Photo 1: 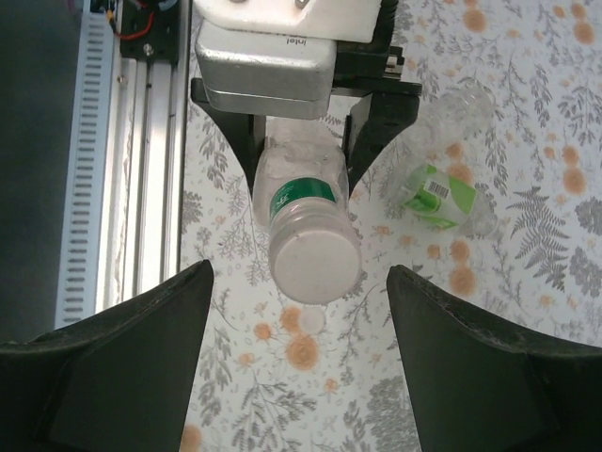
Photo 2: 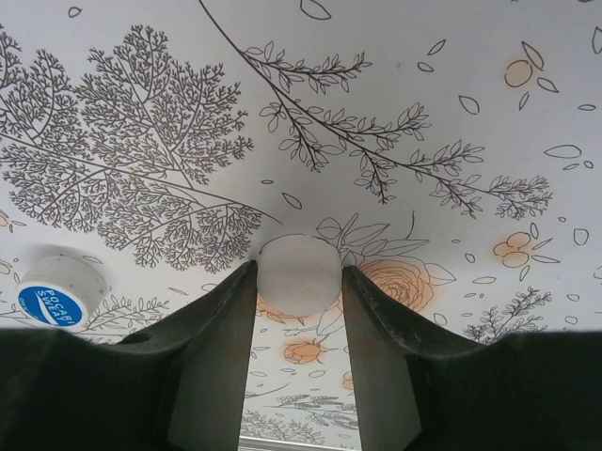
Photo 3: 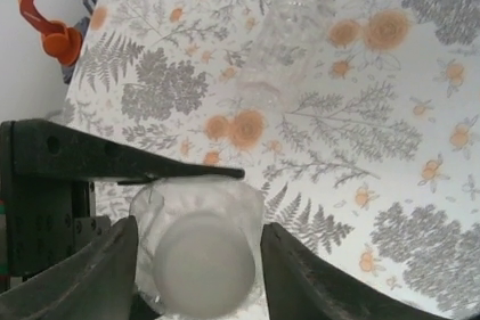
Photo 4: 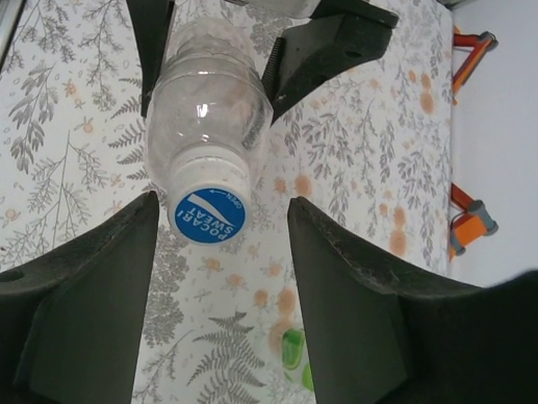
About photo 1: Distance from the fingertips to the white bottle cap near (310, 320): 326 mm.
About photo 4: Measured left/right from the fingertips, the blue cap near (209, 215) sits 4 mm left.
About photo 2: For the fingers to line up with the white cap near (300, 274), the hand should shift 1 mm right.
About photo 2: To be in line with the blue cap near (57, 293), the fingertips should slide 94 mm left.
